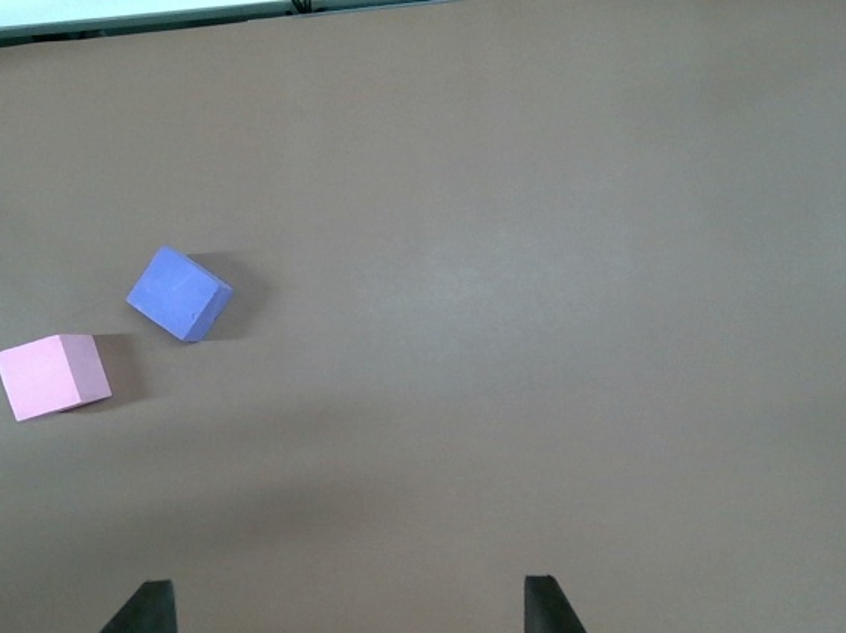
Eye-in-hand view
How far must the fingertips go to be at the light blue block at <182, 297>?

39.6 centimeters.

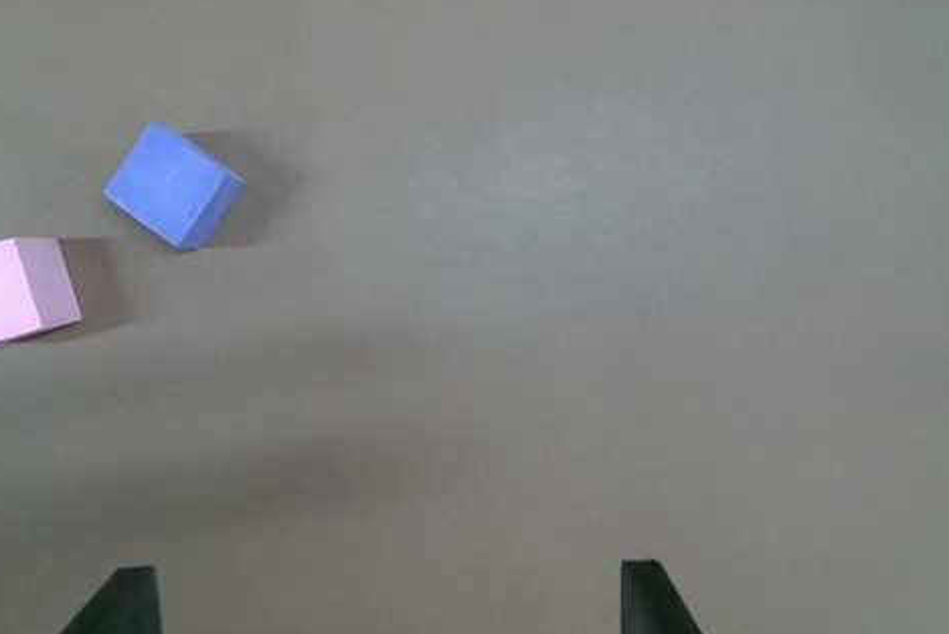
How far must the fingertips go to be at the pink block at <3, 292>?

43.9 centimeters.

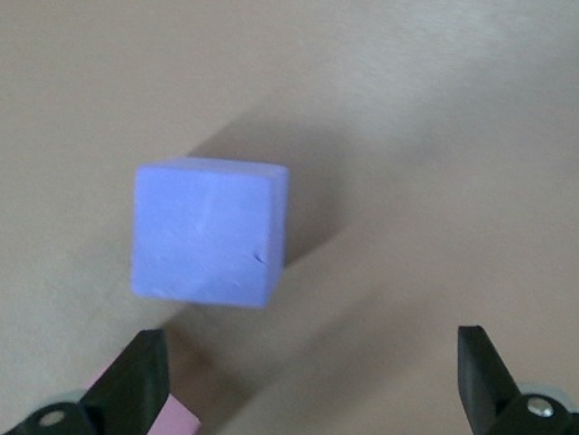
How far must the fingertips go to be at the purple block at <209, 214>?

7.5 centimeters.

